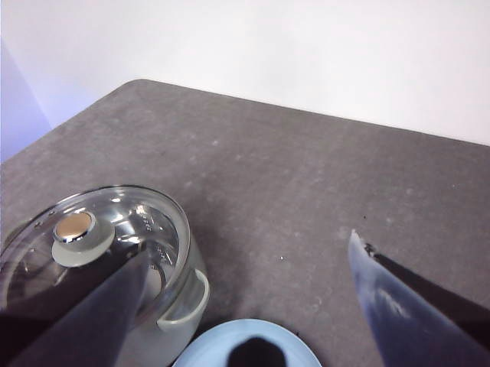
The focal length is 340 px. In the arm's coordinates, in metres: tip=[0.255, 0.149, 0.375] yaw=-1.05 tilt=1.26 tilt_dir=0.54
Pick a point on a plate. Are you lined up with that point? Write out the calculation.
Plate: pixel (210, 351)
Going straight down, the gripper lands: below the picture
Gap right in the picture ≈ -0.065 m
Gap up in the picture ≈ 0.120 m
Picture right, in the arm's axes = (cos(yaw), sin(yaw)) = (cos(-1.05), sin(-1.05)) = (0.498, -0.867)
Picture up, in the arm's axes = (-sin(yaw), cos(yaw)) = (0.867, 0.498)
Move = gap right · picture right + gap up · picture up = -0.065 · (0.498, -0.867) + 0.120 · (0.867, 0.498) = (0.072, 0.116) m
Target = tip + move = (0.255, 0.149) + (0.072, 0.116) = (0.327, 0.265) m
Length of the move = √(0.072² + 0.116²) = 0.137 m
Lined up (within 0.02 m)? 0.137 ≥ 0.02, so no
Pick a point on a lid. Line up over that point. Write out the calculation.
Lid: pixel (80, 240)
Going straight down, the gripper lands: below the picture
Gap right in the picture ≈ -0.183 m
Gap up in the picture ≈ 0.155 m
Picture right, in the arm's axes = (cos(yaw), sin(yaw)) = (cos(-1.05), sin(-1.05)) = (0.498, -0.867)
Picture up, in the arm's axes = (-sin(yaw), cos(yaw)) = (0.867, 0.498)
Move = gap right · picture right + gap up · picture up = -0.183 · (0.498, -0.867) + 0.155 · (0.867, 0.498) = (0.043, 0.236) m
Target = tip + move = (0.255, 0.149) + (0.043, 0.236) = (0.298, 0.385) m
Length of the move = √(0.043² + 0.236²) = 0.240 m
Lined up before moving (within 0.02 m)? 0.240 ≥ 0.02, so no
